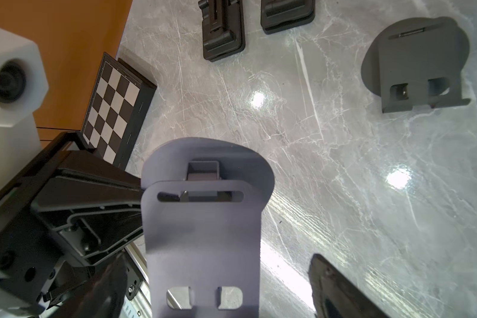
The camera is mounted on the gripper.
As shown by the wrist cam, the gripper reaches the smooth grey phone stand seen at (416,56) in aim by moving up.
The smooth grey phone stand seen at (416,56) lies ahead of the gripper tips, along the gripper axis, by 16.1 cm.
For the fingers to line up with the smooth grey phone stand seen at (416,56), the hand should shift 20.0 cm right.
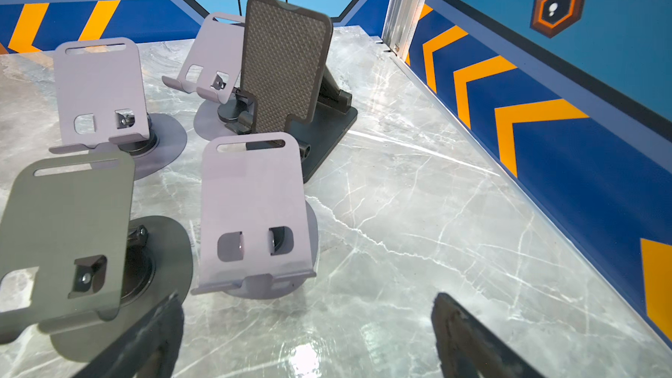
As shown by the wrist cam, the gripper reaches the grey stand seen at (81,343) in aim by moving down.
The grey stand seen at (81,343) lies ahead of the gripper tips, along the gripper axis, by 2.4 cm.
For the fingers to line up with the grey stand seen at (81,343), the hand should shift 13.2 cm left.
